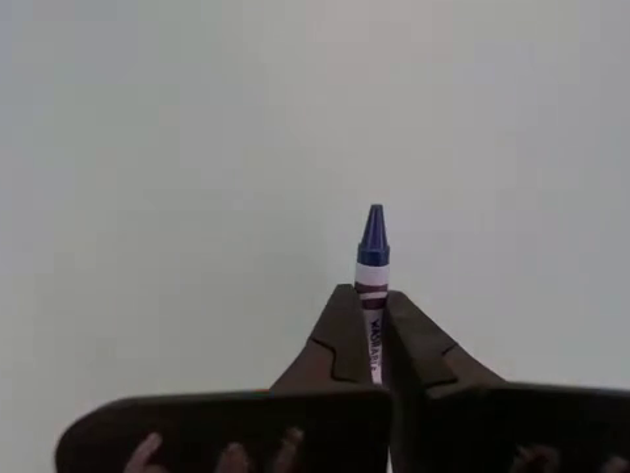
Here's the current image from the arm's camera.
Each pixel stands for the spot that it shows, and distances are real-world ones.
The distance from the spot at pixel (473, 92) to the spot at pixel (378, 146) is 4.4cm.
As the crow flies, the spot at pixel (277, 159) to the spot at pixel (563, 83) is 12.1cm.
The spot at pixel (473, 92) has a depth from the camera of 17.1cm.
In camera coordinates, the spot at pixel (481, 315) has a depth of 17.2cm.
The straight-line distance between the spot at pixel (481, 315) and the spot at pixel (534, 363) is 3.0cm.
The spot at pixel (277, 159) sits 17.4cm from the camera.
